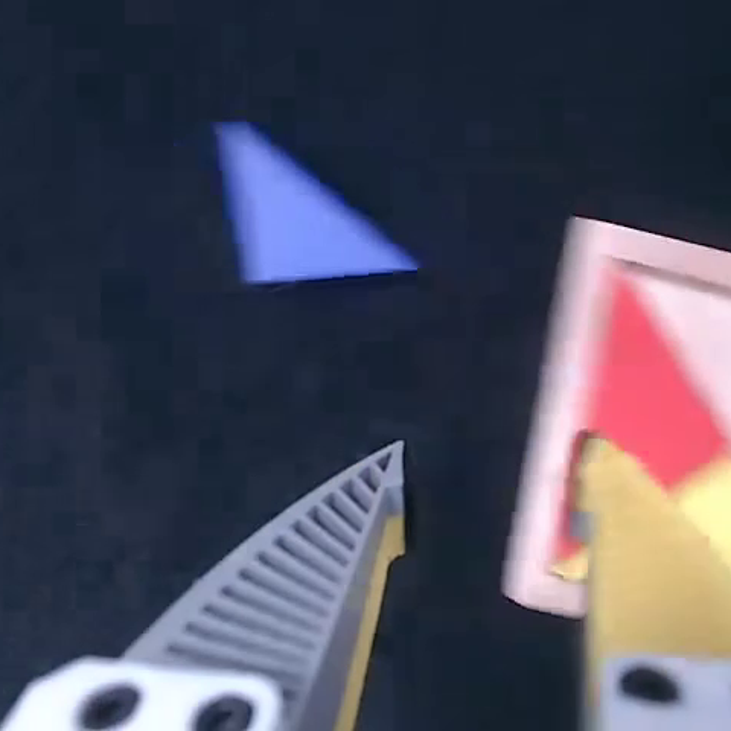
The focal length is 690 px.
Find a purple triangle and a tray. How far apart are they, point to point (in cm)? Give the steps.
Purple triangle: pixel (291, 229), depth ≈ 20.7 cm
Tray: pixel (710, 267), depth ≈ 21.6 cm
Gap in the image plane ≈ 12.9 cm
Depth gap = 21.6 − 20.7 = 0.9 cm
Total distance = √(gap in the image plane² + depth gap²) = √(12.9² + 0.9²) = 12.9 cm
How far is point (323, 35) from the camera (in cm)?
20.8
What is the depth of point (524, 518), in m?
0.22
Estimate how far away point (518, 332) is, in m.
0.22
